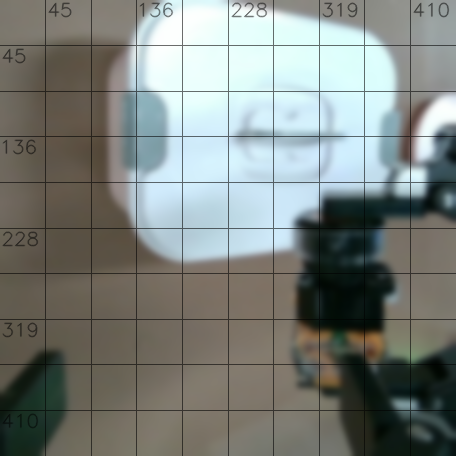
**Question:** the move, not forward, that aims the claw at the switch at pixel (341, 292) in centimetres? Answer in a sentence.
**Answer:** Shift it 4.4 centimetres right and 3.5 centimetres up.

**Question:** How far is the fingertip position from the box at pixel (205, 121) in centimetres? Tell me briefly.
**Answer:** Looks like 30.0 centimetres.

